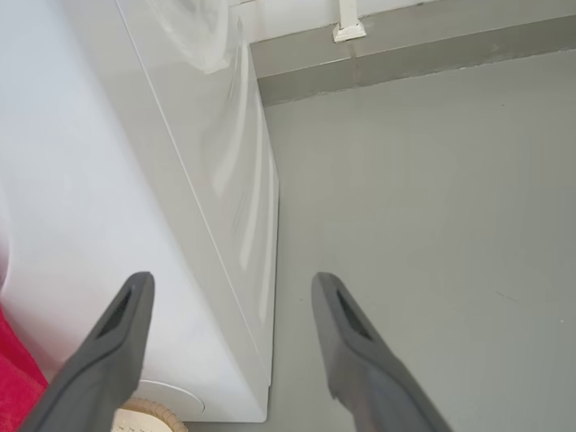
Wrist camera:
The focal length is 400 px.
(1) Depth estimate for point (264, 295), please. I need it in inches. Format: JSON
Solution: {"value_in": 19.1}
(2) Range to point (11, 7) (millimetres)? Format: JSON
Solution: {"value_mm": 145}
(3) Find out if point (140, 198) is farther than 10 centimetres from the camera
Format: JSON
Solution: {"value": true}
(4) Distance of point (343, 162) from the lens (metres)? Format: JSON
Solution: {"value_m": 0.803}
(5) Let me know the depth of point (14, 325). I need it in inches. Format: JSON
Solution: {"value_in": 11.5}
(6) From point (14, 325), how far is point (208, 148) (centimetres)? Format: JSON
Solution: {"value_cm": 22.0}
